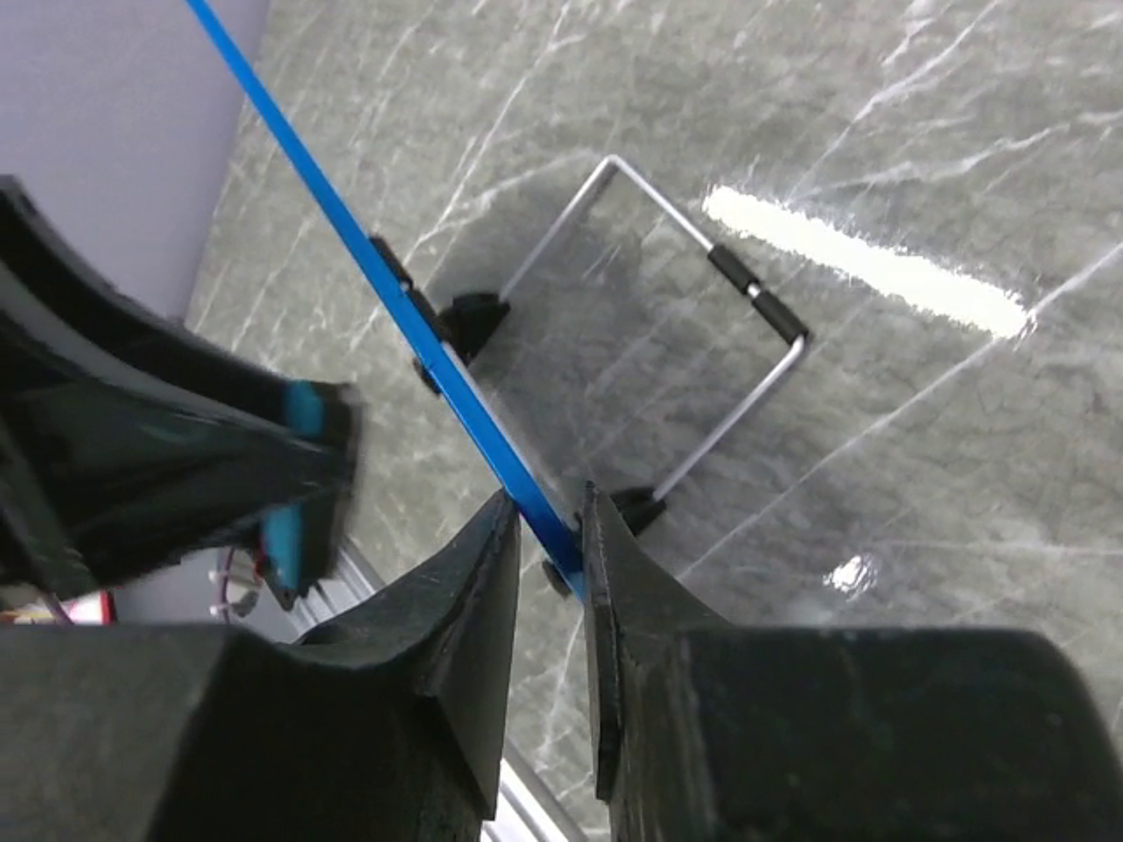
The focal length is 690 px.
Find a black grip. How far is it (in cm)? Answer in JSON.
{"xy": [785, 323], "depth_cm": 29.8}
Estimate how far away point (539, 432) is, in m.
0.390
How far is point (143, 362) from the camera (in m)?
0.216
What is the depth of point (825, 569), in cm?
28.3
